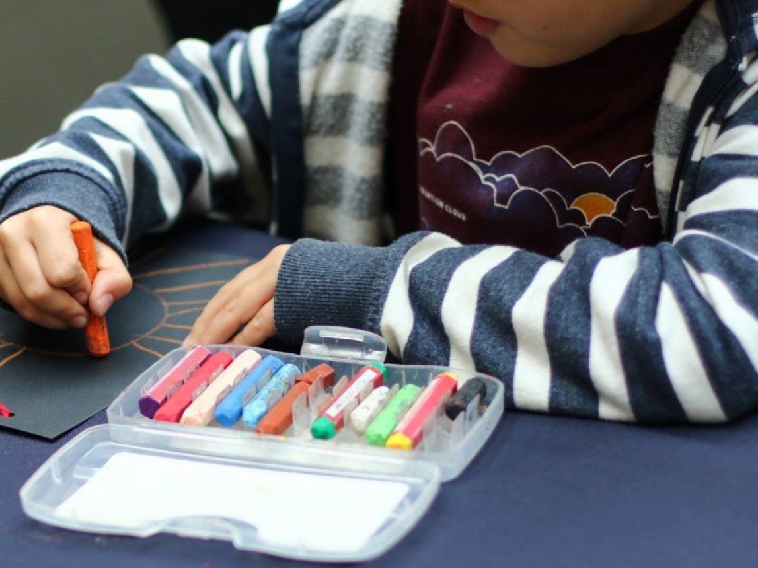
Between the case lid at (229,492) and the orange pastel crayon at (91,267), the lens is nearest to the case lid.
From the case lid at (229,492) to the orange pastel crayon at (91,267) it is 17.9 cm.
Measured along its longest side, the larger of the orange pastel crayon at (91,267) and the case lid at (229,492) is the case lid.
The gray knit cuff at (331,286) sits 76.9 cm from the camera.
